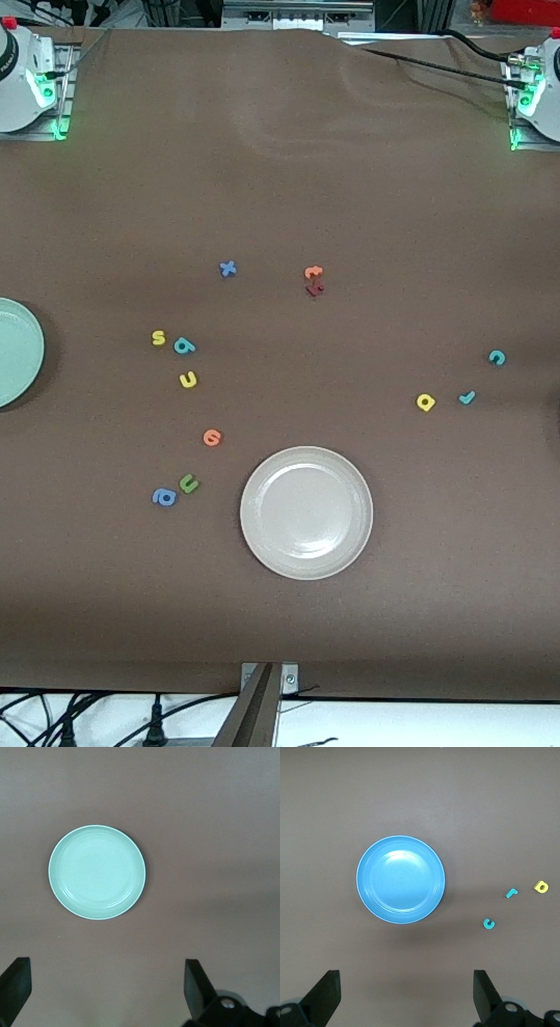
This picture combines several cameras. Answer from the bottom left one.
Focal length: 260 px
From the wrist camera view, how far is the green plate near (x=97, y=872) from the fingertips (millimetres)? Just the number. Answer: 397
